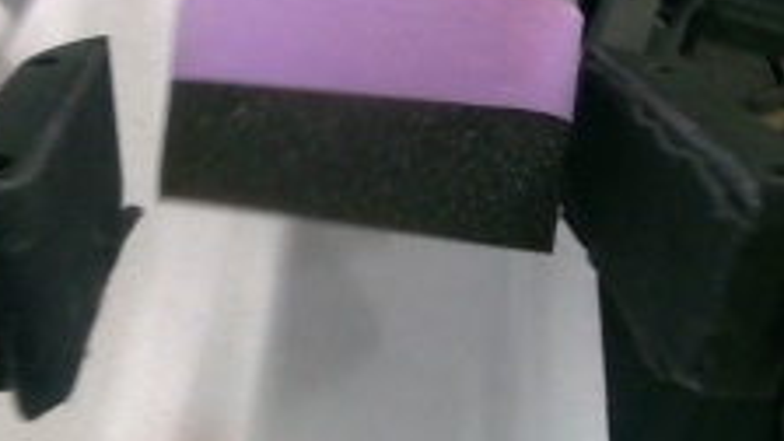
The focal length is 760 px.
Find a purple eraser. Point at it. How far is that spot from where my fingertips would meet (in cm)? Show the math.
Where the fingertips would meet: pixel (331, 135), depth: about 10.8 cm
Purple eraser: pixel (383, 40), depth: about 9.9 cm
Forward = object depth - fingertip depth = 9.9 - 10.8 = -0.9 cm
Right of the fingertips: about 0.6 cm
Down from the fingertips: about -1.2 cm
Total distance = sqrt(forward^2 + right^2 + down^2) = sqrt((-0.9)^2 + 0.6^2 + (-1.2)^2) = 1.6 cm
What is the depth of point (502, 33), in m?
0.096
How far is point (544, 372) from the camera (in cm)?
20.8
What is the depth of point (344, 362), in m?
0.197
